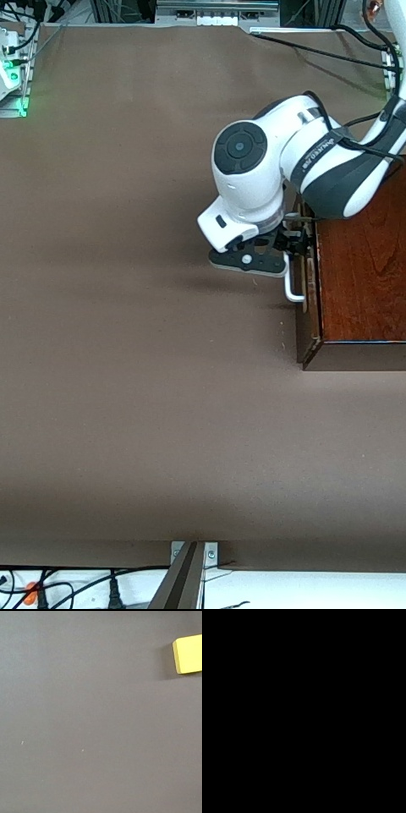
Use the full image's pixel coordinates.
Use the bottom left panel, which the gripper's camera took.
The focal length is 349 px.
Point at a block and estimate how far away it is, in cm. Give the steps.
Pixel: (193, 654)
Edges: (191, 636), (197, 672)
Size in the image = sqrt((197 - 191)^2 + (672 - 636)^2) = 36 px
True size: about 5.0 cm
Depth = focal length * true size / size in the image = 349 * 5.0 / 36 = 48.5 cm
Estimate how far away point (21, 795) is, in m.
0.584
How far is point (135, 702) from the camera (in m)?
0.553
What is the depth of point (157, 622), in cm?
53.1
